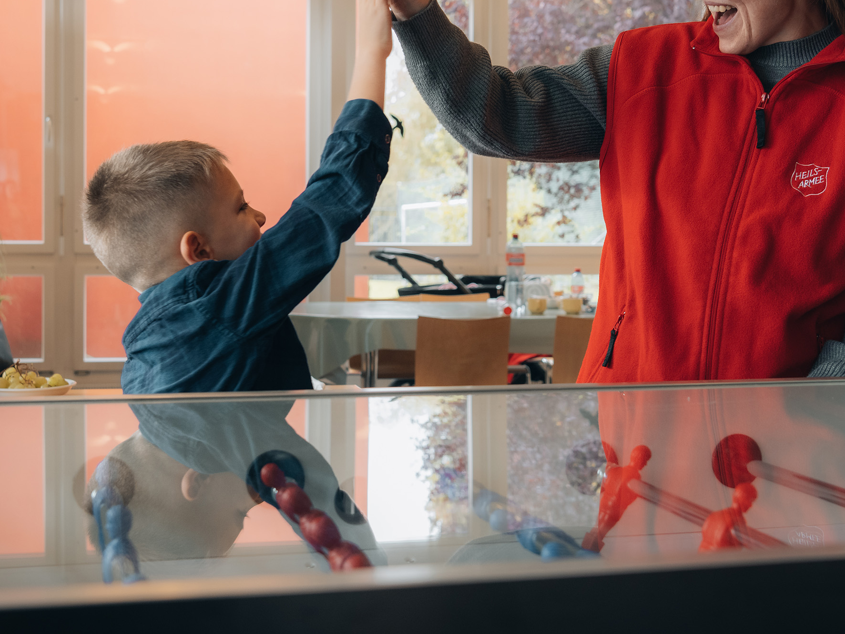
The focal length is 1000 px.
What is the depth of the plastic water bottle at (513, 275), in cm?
468.8
